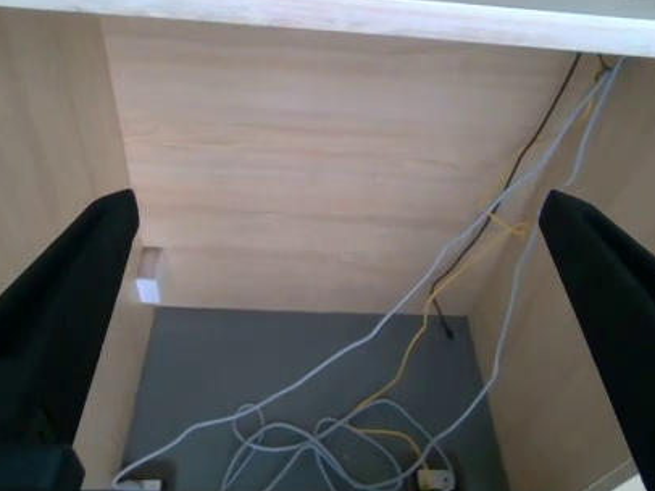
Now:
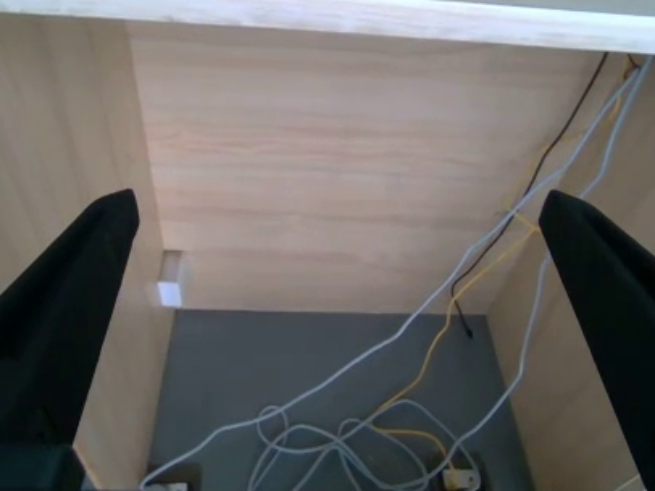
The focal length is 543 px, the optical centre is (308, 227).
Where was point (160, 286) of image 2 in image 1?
[138, 283]
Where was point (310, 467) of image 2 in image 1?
[285, 465]
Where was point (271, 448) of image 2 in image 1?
[247, 446]
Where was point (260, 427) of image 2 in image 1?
[236, 424]
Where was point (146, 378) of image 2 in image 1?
[120, 374]
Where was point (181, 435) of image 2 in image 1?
[157, 431]
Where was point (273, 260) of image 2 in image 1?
[252, 258]
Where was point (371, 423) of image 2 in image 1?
[348, 423]
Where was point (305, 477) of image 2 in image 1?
[279, 475]
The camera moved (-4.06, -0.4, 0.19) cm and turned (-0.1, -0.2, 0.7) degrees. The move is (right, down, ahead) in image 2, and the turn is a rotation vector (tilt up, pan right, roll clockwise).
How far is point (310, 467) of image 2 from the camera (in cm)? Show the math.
Match in image 1: (285, 465)
Lens distortion: small
With the camera's turn undone = (285, 465) rotated by (0.1, 0.2, -0.7) degrees = (290, 464)
Disparity in x = 290 - 310 = -20 px
Pixels from centre = 290 - 308 = -18 px
Depth = (focal length * move right - pixels from centre * move ahead) / disparity = (543 * (-4.06) - (-18) * 0.19) / (-20) = (-2204.58 - (-3.42)) / (-20) = -2201.16 / (-20) = 110.1 cm
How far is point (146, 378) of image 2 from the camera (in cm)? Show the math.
Match in image 1: (120, 374)
Lens distortion: small
With the camera's turn undone = (120, 374) rotated by (0.1, 0.2, -0.7) degrees = (124, 375)
Disparity in x = 124 - 146 = -22 px
Pixels from centre = 124 - 308 = -184 px
Depth = (focal length * move right - pixels from centre * move ahead) / disparity = (543 * (-4.06) - (-184) * 0.19) / (-22) = (-2204.58 - (-34.96)) / (-22) = -2169.62 / (-22) = 98.6 cm
